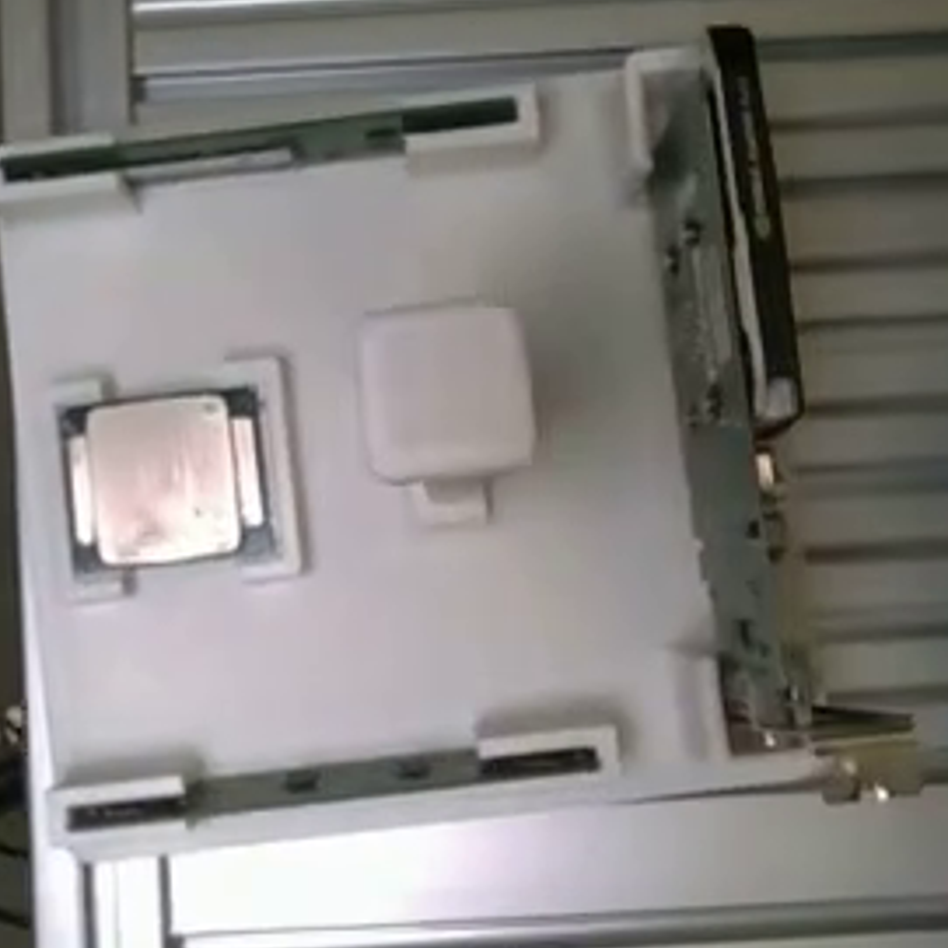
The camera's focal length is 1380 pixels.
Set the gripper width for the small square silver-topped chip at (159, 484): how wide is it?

It's about 4.4 centimeters across.

